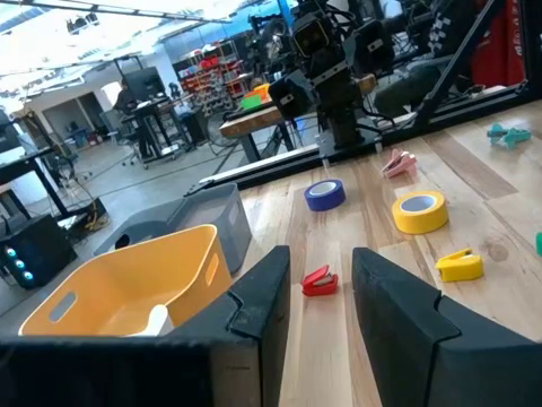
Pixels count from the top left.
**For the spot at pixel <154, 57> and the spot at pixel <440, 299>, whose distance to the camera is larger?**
The spot at pixel <154, 57>.

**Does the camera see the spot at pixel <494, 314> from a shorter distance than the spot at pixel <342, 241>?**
Yes.

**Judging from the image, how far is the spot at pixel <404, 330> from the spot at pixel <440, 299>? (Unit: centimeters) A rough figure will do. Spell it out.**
One centimetre.

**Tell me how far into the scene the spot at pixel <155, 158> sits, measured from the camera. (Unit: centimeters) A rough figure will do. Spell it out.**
Five hundred thirty centimetres.

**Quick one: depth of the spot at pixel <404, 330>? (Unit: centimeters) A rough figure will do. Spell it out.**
Seven centimetres.

